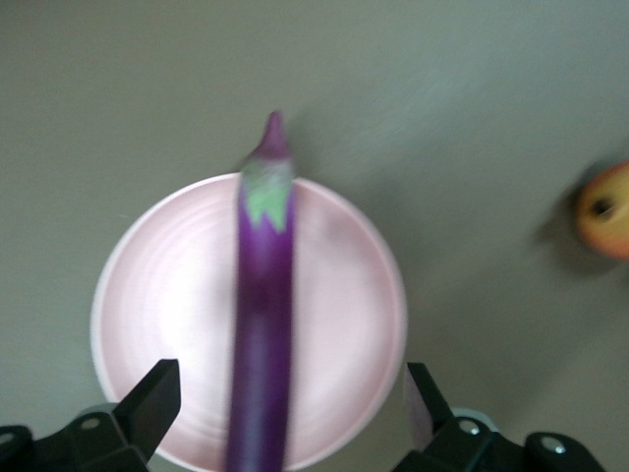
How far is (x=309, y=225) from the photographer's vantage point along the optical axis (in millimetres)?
269

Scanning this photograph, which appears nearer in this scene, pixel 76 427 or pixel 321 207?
pixel 76 427

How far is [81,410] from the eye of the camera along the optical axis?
253mm

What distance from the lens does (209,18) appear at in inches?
10.75

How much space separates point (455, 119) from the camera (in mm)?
301

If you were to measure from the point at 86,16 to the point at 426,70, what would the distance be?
0.813ft

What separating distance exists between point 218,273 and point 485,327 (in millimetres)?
209

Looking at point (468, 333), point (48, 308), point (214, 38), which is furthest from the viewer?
point (468, 333)

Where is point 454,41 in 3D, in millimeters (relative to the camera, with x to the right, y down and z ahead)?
(109, -159, 302)

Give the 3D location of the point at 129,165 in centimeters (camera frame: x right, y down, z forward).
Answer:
(-13.0, -5.1, 26.2)

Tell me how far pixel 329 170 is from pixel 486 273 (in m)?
0.148

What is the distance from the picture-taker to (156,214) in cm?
24.0

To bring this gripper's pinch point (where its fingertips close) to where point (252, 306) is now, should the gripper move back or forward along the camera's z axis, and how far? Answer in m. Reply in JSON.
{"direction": "forward", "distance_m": 0.054}

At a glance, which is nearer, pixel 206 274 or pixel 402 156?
pixel 206 274

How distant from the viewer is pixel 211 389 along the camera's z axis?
25.9 cm

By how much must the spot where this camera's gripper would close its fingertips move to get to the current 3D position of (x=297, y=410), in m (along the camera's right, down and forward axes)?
(-0.004, 0.057, 0.101)

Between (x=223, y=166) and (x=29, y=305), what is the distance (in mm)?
158

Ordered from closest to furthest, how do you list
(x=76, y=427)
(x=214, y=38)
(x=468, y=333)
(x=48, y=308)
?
(x=76, y=427) → (x=48, y=308) → (x=214, y=38) → (x=468, y=333)

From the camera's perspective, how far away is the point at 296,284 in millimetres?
269

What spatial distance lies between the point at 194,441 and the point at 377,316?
5.82 inches

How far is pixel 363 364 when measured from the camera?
269 millimetres

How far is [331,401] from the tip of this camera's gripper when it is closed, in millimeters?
116

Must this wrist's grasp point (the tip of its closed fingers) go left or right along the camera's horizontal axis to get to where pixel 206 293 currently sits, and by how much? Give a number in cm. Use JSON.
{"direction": "left", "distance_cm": 6.5}

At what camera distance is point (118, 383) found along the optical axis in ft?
0.777

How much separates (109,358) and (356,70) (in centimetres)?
26.3

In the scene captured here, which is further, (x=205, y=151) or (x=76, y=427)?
(x=205, y=151)

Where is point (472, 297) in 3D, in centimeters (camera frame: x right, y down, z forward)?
(12.2, 4.5, 29.9)
